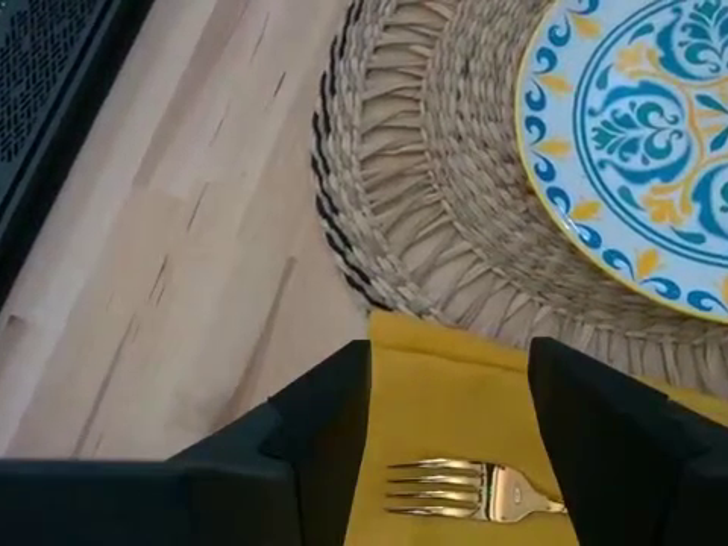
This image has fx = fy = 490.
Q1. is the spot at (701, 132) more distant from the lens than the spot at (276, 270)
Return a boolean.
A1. False

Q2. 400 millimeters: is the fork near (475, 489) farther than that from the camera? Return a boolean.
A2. False

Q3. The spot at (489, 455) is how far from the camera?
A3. 213 millimeters

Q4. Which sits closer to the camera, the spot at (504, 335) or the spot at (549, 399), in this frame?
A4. The spot at (549, 399)

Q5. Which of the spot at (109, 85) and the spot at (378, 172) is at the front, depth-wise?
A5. The spot at (378, 172)

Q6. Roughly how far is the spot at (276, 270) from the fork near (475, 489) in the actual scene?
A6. 154 millimeters

